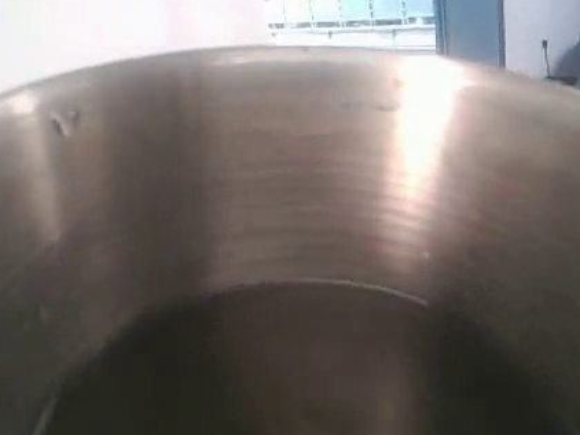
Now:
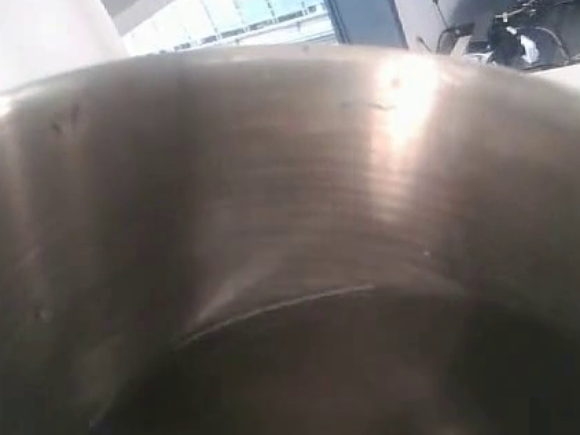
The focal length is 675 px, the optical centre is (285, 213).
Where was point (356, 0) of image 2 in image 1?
[466, 26]
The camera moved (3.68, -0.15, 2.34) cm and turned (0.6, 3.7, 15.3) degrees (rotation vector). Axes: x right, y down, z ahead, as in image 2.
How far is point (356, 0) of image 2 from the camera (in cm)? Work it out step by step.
Match in image 1: (466, 26)
Lens distortion: small
Without the rotation = (466, 26) rotated by (-0.6, -3.7, -15.3) degrees = (366, 1)
Disparity in x = 366 − 356 = 10 px
Pixels from centre = 366 − 285 = 81 px
Depth = (focal length × move right − pixels from centre × move ahead) / disparity = (675 × 3.68 − 81 × 2.34) / 10 = (2484 − 189.54) / 10 = 2294.46 / 10 = 229.4 cm
